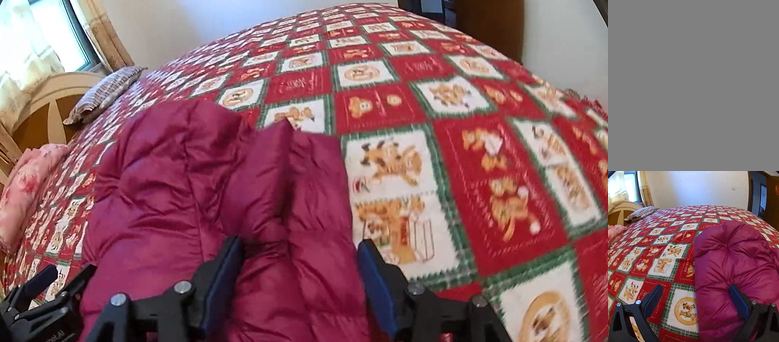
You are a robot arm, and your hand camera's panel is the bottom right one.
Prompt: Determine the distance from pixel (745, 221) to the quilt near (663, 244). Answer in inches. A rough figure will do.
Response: 21 inches

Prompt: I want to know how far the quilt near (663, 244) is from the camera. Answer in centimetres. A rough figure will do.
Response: 30 centimetres

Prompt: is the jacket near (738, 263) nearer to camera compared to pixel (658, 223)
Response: Yes

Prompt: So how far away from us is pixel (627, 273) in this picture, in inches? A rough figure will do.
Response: 8 inches

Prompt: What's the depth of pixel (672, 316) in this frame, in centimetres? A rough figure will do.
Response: 11 centimetres

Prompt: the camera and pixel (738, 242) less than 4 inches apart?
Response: No

